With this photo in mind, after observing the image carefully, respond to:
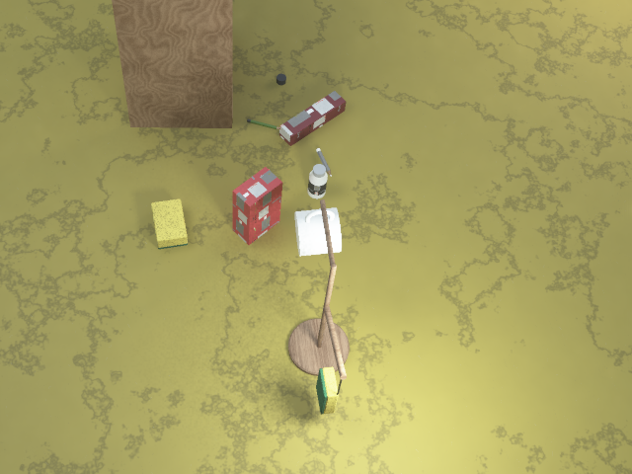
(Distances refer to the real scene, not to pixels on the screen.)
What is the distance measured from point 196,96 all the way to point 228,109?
0.296 ft

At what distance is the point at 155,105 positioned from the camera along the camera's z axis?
229.8 cm

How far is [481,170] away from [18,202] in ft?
3.67

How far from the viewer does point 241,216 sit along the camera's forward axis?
7.037ft

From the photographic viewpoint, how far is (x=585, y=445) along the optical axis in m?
2.03

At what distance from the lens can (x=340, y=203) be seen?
2.30 metres

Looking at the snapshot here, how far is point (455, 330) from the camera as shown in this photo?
2145 mm

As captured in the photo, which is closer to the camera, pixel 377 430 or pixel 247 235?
pixel 377 430

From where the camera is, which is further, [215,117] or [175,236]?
[215,117]

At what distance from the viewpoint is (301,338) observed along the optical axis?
2.09 meters

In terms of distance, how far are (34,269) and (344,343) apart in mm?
714

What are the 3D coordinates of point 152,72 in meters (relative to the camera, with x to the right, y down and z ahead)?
(-0.375, -0.377, 2.197)

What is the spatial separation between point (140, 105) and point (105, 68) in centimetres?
23.3

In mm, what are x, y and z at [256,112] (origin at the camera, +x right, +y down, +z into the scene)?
(-151, -316, 2421)

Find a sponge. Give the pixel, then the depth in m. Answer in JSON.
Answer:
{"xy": [327, 390], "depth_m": 1.865}

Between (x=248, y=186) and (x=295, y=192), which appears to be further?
(x=295, y=192)

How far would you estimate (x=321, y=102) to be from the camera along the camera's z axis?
2402 mm

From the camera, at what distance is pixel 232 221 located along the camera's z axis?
2.20 meters
